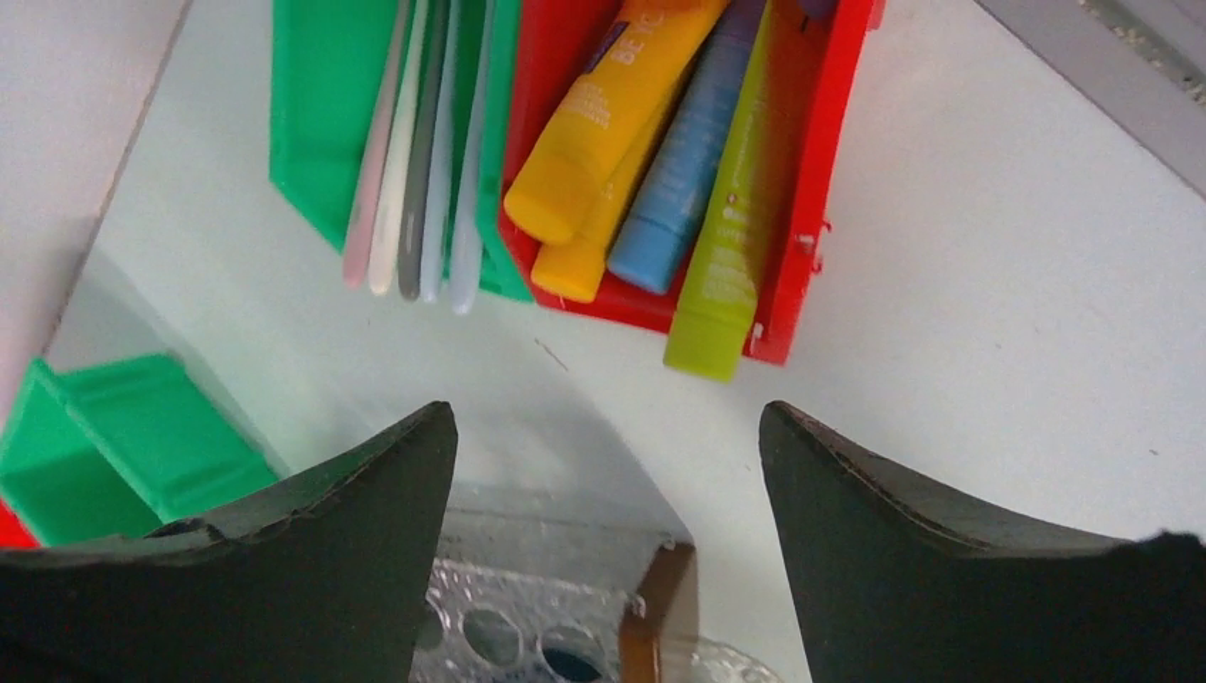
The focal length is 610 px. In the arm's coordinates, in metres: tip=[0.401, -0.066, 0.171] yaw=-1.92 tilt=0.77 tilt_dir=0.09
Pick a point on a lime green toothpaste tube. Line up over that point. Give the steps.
Lime green toothpaste tube: pixel (747, 216)
Where the gripper would land: (695, 345)
Gap right in the image: about 0.015 m
Gap up in the image: about 0.047 m
Image right, in the arm's axes = (cos(yaw), sin(yaw)) = (cos(-1.92), sin(-1.92)) = (-0.342, -0.940)
Image up, in the arm's axes = (-sin(yaw), cos(yaw)) = (0.940, -0.342)
Move = gap right * image right + gap up * image up = 0.015 * (-0.342, -0.940) + 0.047 * (0.940, -0.342) = (0.039, -0.030) m
New position = tip + move = (0.401, -0.066) + (0.039, -0.030) = (0.440, -0.096) m
Distance to move = sqrt(0.039^2 + (-0.030)^2) = 0.049 m
Lined up before the move (within 0.02 m)? 0.049 >= 0.02, so no
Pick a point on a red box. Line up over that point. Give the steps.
Red box: pixel (626, 302)
Where the gripper would land: (695, 345)
Gap right in the image: about -0.040 m
Gap up in the image: about 0.010 m
Image right, in the arm's axes = (cos(yaw), sin(yaw)) = (cos(-1.92), sin(-1.92)) = (-0.342, -0.940)
Image up, in the arm's axes = (-sin(yaw), cos(yaw)) = (0.940, -0.342)
Move = gap right * image right + gap up * image up = -0.040 * (-0.342, -0.940) + 0.010 * (0.940, -0.342) = (0.023, 0.034) m
New position = tip + move = (0.401, -0.066) + (0.023, 0.034) = (0.424, -0.032) m
Distance to move = sqrt(0.023^2 + 0.034^2) = 0.041 m
Lined up before the move (within 0.02 m)? 0.041 >= 0.02, so no
